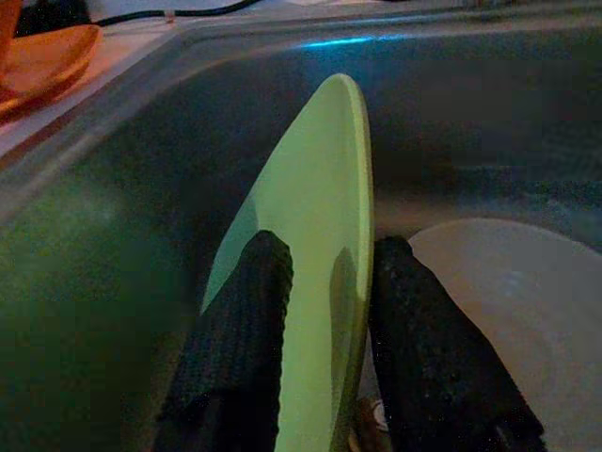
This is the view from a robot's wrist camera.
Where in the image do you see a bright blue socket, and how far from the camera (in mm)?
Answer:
Not found
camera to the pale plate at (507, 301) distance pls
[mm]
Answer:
296 millimeters
